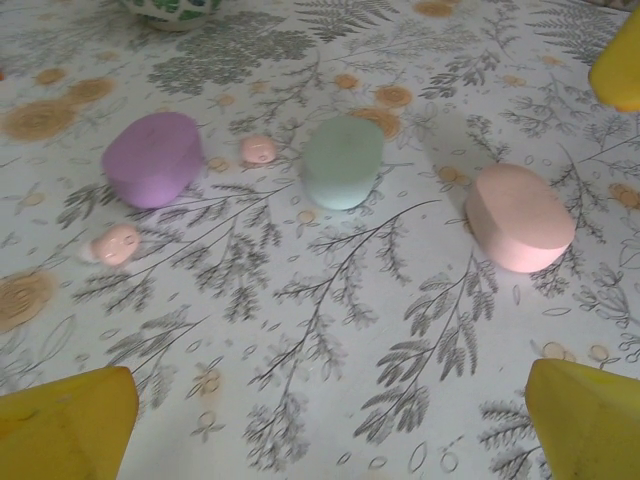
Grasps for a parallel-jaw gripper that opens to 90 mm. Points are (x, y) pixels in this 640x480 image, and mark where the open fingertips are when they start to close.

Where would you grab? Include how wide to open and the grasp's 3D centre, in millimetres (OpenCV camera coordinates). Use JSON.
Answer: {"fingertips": [[255, 181], [262, 134]], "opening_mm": 44, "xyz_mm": [-39, -51, 235]}

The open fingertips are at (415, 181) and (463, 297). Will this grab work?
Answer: No

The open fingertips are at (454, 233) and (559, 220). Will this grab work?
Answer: Yes

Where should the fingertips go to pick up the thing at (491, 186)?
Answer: [[434, 230], [579, 225]]

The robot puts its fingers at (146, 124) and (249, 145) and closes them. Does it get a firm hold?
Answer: No

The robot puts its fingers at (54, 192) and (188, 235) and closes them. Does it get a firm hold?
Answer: No

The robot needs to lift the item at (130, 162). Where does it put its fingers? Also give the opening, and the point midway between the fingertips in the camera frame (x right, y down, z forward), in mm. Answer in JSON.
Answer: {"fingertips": [[69, 195], [240, 176]], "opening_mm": 90, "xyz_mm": [-90, -30, 212]}

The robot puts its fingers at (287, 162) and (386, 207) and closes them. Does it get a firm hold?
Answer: Yes

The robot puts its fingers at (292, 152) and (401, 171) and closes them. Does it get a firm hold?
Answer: Yes

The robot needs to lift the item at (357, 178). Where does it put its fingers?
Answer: [[293, 157], [396, 187]]

